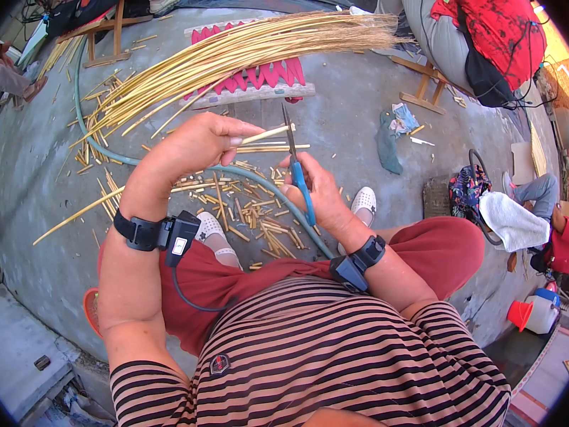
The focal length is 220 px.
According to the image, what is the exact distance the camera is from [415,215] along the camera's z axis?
794mm

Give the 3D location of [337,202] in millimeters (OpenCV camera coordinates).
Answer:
(76, -15, 308)

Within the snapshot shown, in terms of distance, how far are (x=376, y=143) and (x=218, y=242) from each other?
65.4cm

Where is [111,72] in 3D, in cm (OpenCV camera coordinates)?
(-77.2, -63.8, 58.9)

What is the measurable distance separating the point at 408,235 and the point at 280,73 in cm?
43.9

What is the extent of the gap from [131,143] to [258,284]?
0.70 meters

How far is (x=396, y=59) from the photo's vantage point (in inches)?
28.61

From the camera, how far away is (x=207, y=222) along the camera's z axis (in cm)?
64.2

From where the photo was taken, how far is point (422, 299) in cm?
28.6

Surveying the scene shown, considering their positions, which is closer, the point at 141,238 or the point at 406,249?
the point at 141,238

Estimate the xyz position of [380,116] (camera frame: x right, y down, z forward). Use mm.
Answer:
(378, -378, 737)

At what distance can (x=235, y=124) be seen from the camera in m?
0.23

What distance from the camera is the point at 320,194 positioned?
0.30 m

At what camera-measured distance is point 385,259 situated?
0.31 metres

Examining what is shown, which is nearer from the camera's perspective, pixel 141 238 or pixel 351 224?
pixel 141 238

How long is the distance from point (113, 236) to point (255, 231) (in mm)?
518

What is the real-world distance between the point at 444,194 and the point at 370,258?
565 millimetres

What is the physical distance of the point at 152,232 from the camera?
0.681ft

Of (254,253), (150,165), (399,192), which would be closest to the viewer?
(150,165)

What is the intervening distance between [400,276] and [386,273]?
0.085 ft

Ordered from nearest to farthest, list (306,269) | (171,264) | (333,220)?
1. (171,264)
2. (333,220)
3. (306,269)

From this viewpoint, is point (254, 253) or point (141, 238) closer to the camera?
point (141, 238)

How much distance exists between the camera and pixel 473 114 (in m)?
0.83
